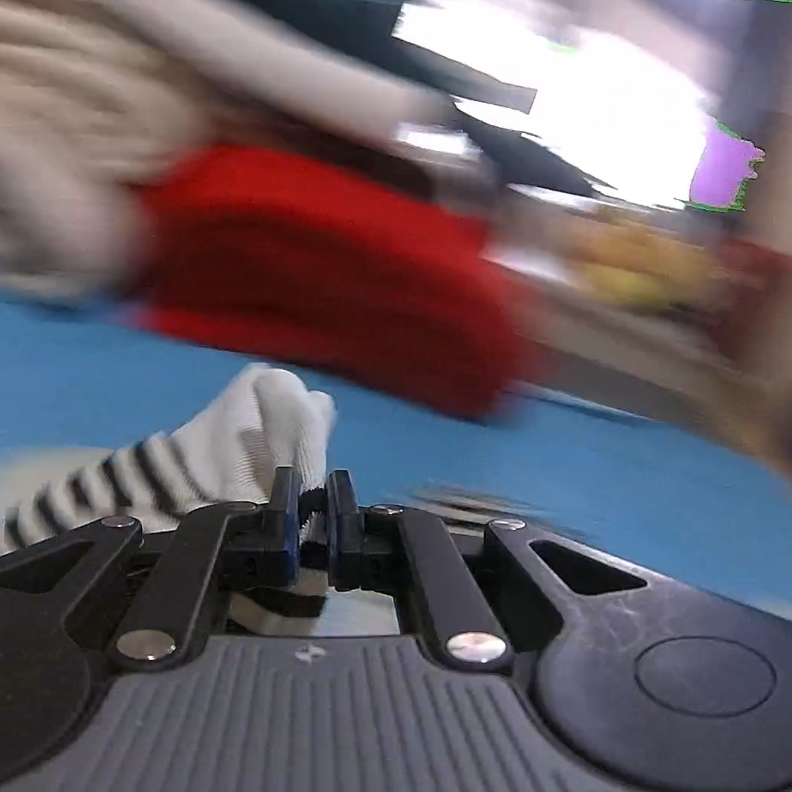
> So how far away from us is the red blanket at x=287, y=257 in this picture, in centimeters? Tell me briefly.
The z-distance from the camera to the red blanket at x=287, y=257 is 66.3 centimeters.
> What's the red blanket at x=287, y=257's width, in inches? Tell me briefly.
The red blanket at x=287, y=257 is roughly 9.9 inches across.
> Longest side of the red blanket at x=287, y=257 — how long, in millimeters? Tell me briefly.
Along its longest axis, the red blanket at x=287, y=257 measures 474 millimeters.
